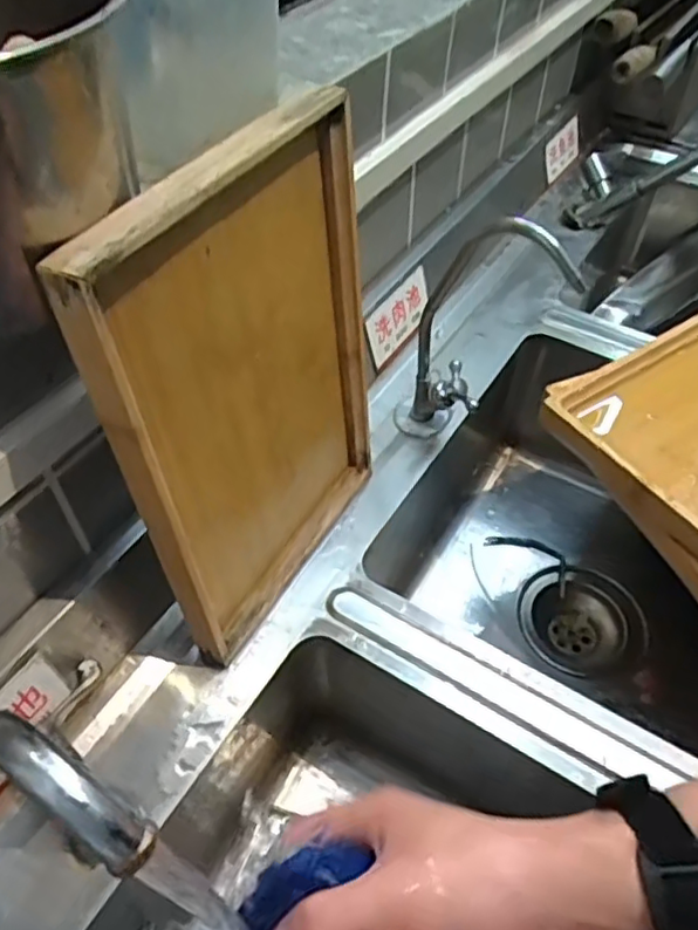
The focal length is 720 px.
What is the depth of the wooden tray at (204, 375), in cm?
40.3
